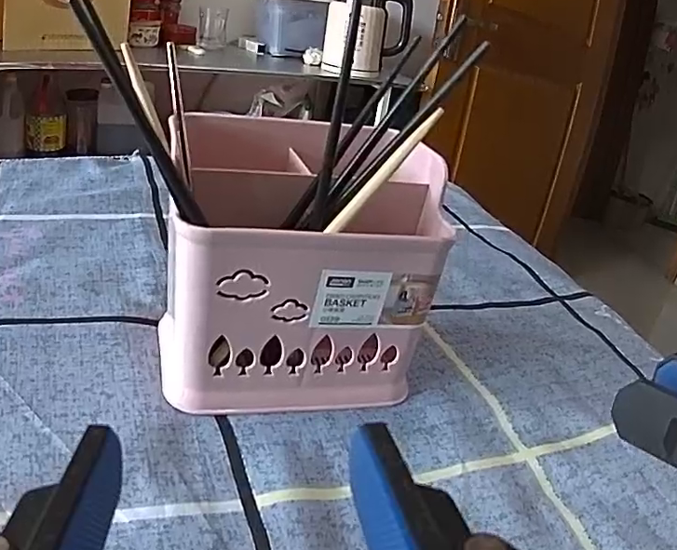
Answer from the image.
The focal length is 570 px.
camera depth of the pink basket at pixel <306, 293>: 11.3 in
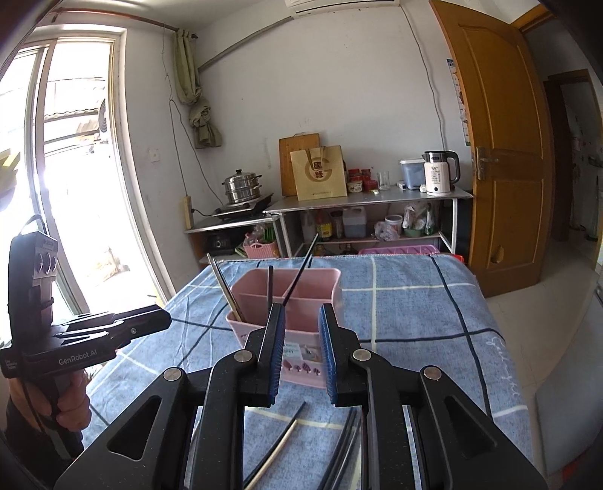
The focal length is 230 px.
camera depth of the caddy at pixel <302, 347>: 10.4 in
